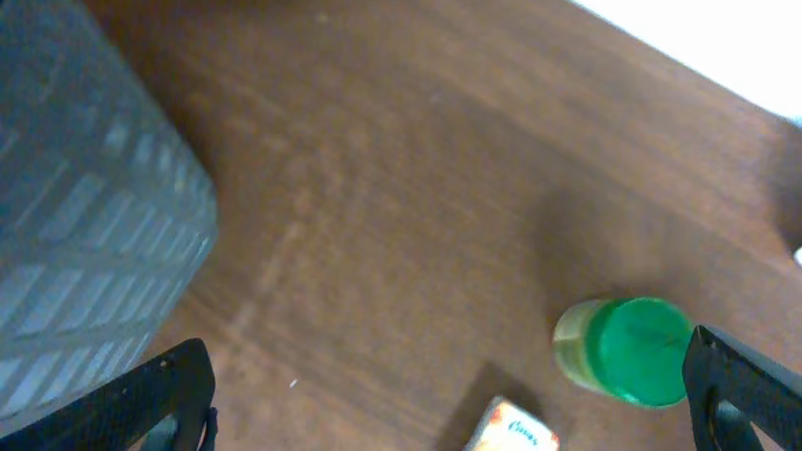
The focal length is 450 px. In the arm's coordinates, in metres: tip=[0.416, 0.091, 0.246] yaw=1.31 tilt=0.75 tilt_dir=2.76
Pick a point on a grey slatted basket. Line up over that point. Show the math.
Grey slatted basket: pixel (107, 198)
Spot straight below the gripper: (398, 343)
Offset right in the image: about -0.125 m
Offset up in the image: about 0.058 m
Image right, in the arm's axes = (cos(yaw), sin(yaw)) = (cos(1.31), sin(1.31)) = (0.258, 0.966)
Image up, in the arm's axes = (-sin(yaw), cos(yaw)) = (-0.966, 0.258)
Move = offset right * image right + offset up * image up = -0.125 * (0.258, 0.966) + 0.058 * (-0.966, 0.258) = (-0.088, -0.106) m
Target = tip + move = (0.416, 0.091) + (-0.088, -0.106) = (0.328, -0.015) m
Length of the move = sqrt((-0.088)^2 + (-0.106)^2) = 0.138 m
Already lined up (within 0.02 m)? 0.138 >= 0.02, so no
